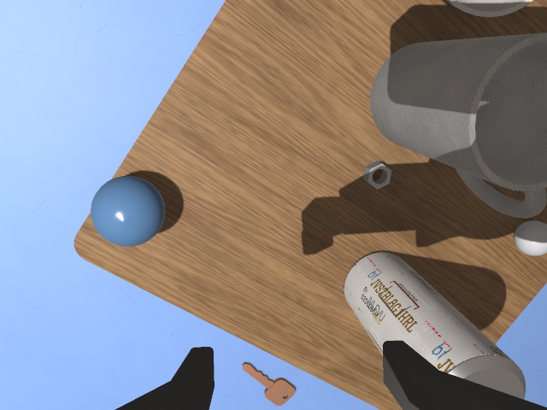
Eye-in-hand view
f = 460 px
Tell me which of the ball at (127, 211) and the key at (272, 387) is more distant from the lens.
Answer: The key.
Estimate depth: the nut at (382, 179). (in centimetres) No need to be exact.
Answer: 32 cm.
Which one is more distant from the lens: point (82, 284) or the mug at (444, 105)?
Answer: Point (82, 284).
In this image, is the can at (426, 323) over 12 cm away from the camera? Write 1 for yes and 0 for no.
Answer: 1
